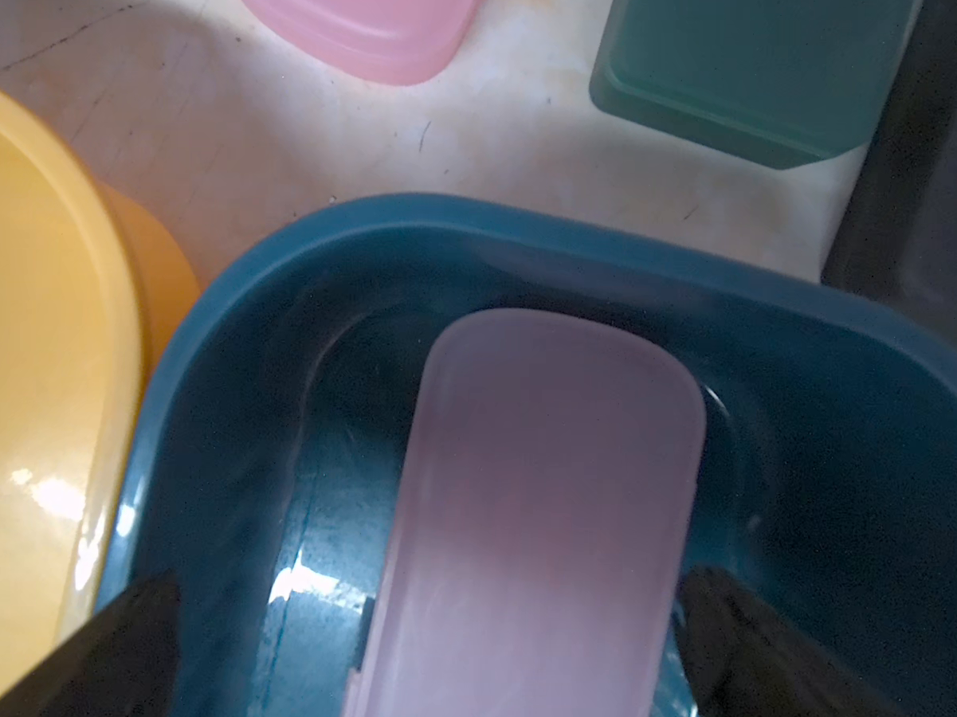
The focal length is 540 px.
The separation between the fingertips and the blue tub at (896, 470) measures 10.6 centimeters.
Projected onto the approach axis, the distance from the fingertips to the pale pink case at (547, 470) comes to 4.4 centimeters.
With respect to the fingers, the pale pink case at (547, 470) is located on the right.
